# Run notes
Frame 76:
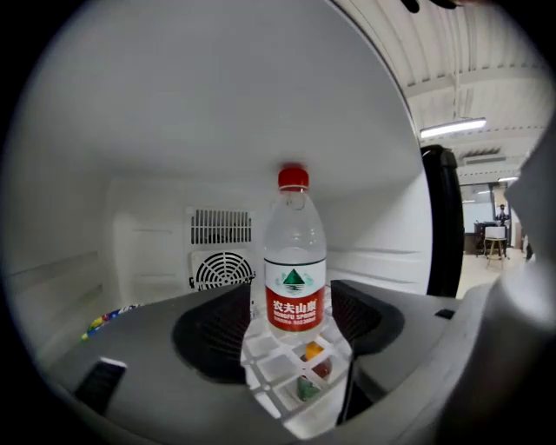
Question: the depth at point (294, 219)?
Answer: approximately 0.109 m

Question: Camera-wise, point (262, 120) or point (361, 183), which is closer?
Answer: point (262, 120)

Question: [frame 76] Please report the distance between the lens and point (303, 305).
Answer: approximately 0.095 m

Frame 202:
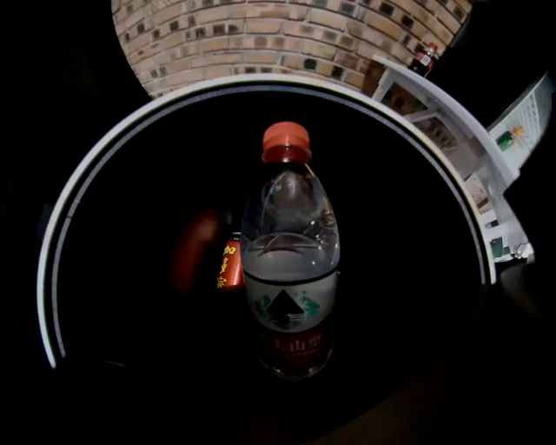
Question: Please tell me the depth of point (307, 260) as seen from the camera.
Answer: approximately 0.080 m

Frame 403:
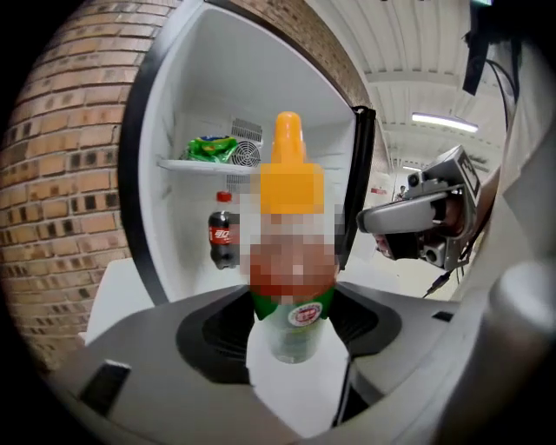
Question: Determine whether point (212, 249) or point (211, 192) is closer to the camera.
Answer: point (212, 249)

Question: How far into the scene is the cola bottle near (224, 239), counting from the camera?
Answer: approximately 0.230 m

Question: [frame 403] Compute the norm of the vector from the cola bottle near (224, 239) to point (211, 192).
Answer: approximately 0.141 m

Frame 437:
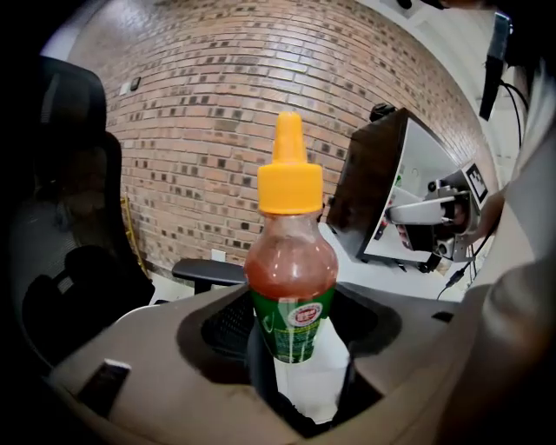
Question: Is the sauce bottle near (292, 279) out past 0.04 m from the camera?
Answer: yes

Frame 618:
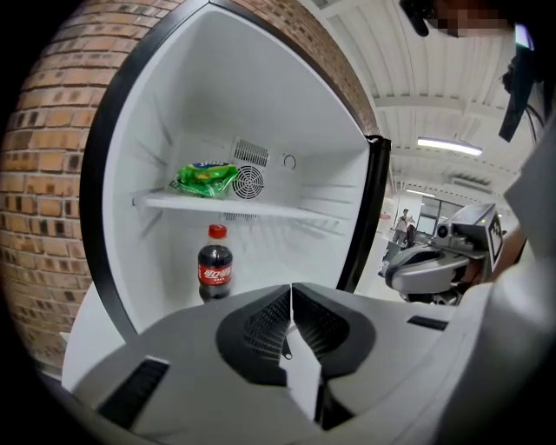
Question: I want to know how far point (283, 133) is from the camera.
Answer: approximately 0.286 m

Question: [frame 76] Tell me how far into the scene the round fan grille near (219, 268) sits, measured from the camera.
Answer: approximately 0.167 m

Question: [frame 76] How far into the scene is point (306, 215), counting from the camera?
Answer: approximately 0.113 m

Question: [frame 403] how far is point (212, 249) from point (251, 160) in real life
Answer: approximately 0.245 m

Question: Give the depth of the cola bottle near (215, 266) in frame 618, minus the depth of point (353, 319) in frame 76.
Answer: 0.132 m

